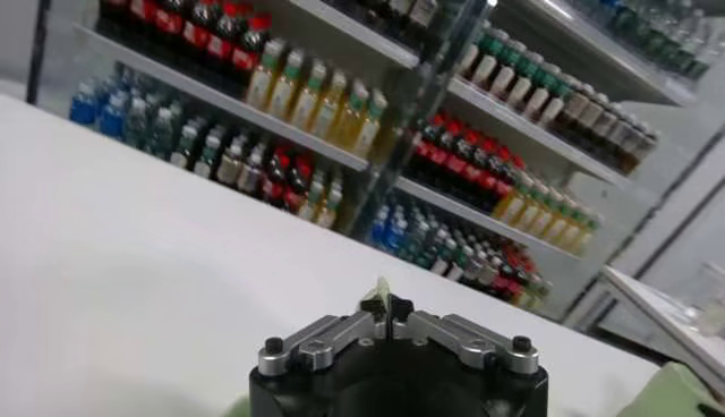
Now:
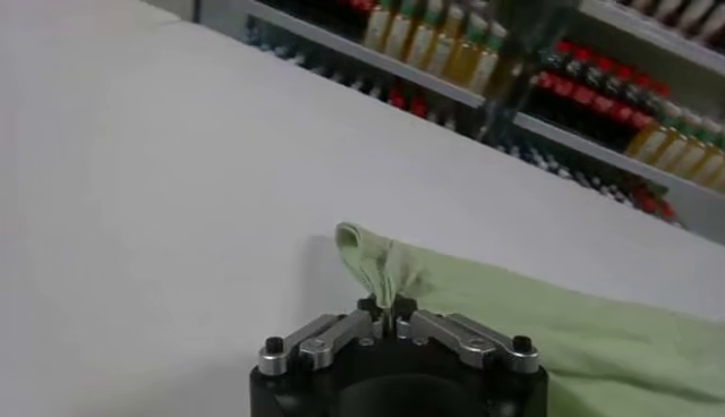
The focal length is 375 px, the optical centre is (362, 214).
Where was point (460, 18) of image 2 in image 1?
[343, 86]
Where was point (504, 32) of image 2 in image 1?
[385, 103]
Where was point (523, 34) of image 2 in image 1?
[403, 106]
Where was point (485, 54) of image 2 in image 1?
[368, 122]
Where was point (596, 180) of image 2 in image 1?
[471, 238]
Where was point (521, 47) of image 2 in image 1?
[400, 117]
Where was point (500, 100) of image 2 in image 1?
[382, 164]
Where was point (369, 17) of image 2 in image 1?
[252, 76]
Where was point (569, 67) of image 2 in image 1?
[442, 138]
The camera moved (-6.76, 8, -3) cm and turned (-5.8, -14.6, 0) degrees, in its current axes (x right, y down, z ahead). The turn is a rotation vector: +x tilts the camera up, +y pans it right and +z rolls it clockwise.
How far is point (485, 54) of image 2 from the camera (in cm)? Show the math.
Match in image 1: (368, 122)
Lens distortion: small
Corrected for the turn = (368, 122) rotated by (5.8, 14.6, 0) degrees = (468, 76)
Disparity in y = 76 - 54 = 22 px
Pixels from centre = 76 - 214 = -138 px
Depth = (focal length * move down - pixels from centre * move ahead) / disparity = (375 * 8 - (-138) * (-3)) / 22 = (3000 - 414) / 22 = 2586 / 22 = 117.5 cm
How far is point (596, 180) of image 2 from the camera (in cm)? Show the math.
Match in image 1: (471, 238)
Lens distortion: small
Corrected for the turn = (471, 238) rotated by (5.8, 14.6, 0) degrees = (585, 200)
Disparity in y = 200 - 180 = 20 px
Pixels from centre = 200 - 214 = -14 px
Depth = (focal length * move down - pixels from centre * move ahead) / disparity = (375 * 8 - (-14) * (-3)) / 20 = (3000 - 42) / 20 = 2958 / 20 = 147.9 cm
